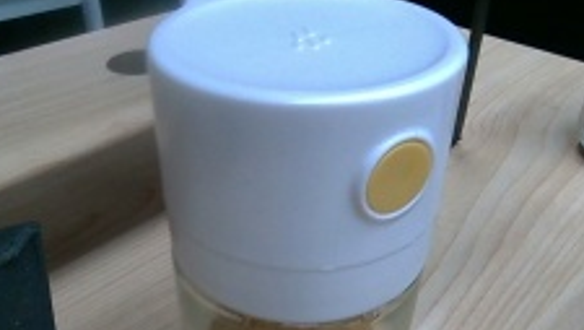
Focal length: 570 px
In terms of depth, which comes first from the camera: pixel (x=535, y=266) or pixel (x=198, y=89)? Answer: pixel (x=198, y=89)
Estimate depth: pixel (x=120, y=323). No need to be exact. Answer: 21cm
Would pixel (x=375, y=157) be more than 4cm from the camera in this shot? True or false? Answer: true
